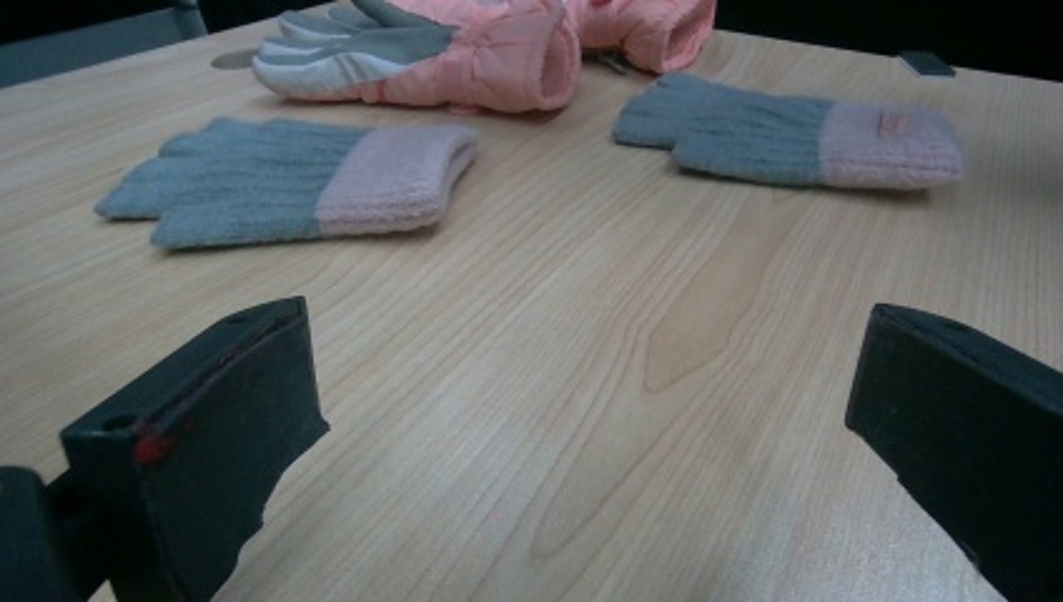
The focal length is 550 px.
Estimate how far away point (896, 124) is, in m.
0.250
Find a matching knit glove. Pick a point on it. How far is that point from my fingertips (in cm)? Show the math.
Where the fingertips would meet: at (577, 337), depth ≈ 11.4 cm
Matching knit glove: at (279, 181), depth ≈ 23.8 cm
Ahead = object depth - fingertip depth = 23.8 - 11.4 = 12.4 cm
Right of the fingertips ≈ -12.0 cm
Down from the fingertips ≈ -6.0 cm
Total distance = √(ahead² + right² + down²) = √(12.4² + (-12.0)² + (-6.0)²) = 18.3 cm
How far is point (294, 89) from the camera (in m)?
0.320
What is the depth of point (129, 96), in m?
0.354
